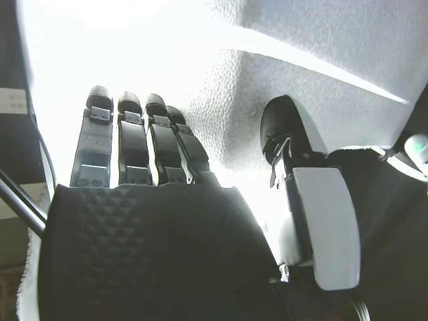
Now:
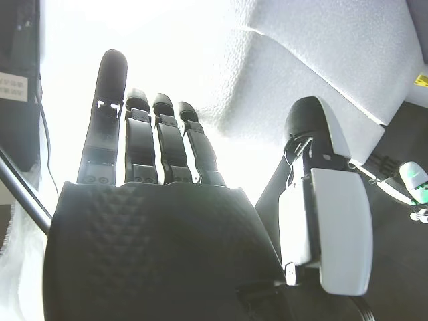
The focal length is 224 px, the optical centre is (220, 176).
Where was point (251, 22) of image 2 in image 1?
[243, 21]
